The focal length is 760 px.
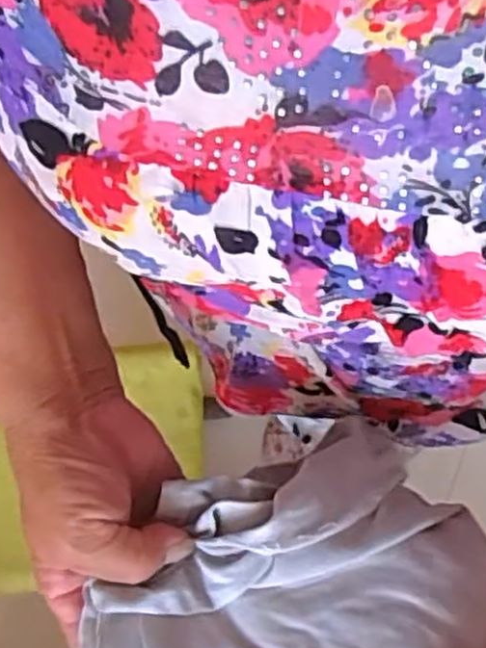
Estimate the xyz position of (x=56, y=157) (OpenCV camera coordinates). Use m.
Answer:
(-0.059, -0.054, 0.248)

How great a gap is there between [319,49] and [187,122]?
1.85 inches

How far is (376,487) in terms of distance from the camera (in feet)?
1.123

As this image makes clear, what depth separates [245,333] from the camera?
14.85 inches

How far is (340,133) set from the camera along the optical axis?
19.9 centimetres

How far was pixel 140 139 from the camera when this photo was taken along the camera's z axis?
0.222 meters

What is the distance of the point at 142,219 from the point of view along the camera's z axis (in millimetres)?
245

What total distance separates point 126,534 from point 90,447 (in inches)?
1.56

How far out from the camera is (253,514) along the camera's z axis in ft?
1.092

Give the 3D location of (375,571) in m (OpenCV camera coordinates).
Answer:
(0.058, 0.106, 0.327)

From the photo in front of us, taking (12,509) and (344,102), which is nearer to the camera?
(344,102)

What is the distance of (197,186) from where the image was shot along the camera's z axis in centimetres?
22.6

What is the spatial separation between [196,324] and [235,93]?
213mm

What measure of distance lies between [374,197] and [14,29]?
0.116 meters

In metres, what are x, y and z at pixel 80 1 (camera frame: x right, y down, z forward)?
(-0.042, -0.085, 0.201)

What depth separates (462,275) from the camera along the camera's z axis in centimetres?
22.0

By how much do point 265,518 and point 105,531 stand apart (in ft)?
0.216

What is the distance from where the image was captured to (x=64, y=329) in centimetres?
34.4

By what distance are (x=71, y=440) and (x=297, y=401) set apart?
126 mm
